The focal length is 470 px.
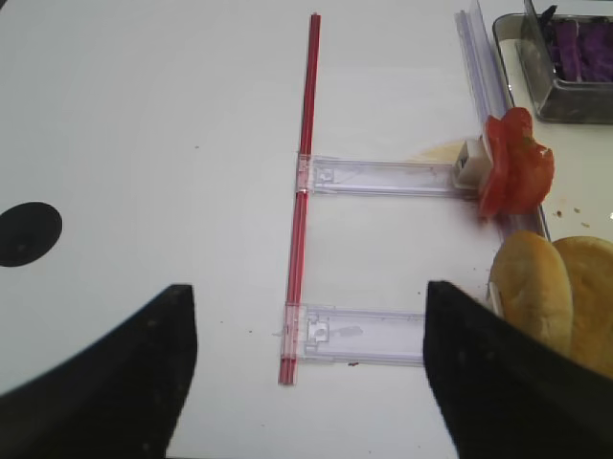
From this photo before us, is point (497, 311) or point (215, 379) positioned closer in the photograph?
point (497, 311)

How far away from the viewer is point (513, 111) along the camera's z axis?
14.64 inches

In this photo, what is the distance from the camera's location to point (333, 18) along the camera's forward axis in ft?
1.73

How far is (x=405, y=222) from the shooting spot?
38.2cm

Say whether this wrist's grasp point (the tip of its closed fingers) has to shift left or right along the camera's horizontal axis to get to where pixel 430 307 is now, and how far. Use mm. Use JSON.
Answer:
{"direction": "right", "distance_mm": 28}

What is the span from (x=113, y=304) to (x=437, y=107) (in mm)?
331

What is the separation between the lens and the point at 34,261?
36.8cm

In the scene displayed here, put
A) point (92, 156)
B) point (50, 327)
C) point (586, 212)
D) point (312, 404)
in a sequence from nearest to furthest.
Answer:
point (312, 404), point (50, 327), point (586, 212), point (92, 156)

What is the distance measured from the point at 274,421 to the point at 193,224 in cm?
16.4

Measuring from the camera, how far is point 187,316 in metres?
0.11

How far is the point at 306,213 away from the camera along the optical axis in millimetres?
388

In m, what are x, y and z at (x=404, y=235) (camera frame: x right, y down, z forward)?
(0.077, 0.023, 0.375)

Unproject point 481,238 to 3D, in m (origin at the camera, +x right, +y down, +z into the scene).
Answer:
(0.137, 0.025, 0.373)

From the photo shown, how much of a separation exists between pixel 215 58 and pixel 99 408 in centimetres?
46.9

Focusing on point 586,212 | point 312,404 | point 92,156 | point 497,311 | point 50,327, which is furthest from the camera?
point 92,156

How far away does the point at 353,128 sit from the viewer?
0.44 meters

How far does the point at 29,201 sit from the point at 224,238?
0.566 ft

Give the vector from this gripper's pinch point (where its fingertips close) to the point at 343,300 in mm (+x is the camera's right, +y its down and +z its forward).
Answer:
(25, 41, 225)

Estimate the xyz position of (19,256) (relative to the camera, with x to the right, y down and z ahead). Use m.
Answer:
(-0.225, 0.039, 0.370)

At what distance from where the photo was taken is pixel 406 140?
429 millimetres

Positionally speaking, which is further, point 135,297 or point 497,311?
point 135,297

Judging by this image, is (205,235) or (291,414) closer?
(291,414)

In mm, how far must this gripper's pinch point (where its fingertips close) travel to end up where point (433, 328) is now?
30

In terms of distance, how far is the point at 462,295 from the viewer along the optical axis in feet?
0.35

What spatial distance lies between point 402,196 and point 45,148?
32.4 cm

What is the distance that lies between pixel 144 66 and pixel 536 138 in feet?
1.28

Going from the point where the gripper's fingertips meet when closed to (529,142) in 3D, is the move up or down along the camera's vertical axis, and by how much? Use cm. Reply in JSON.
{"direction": "up", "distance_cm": 7.6}
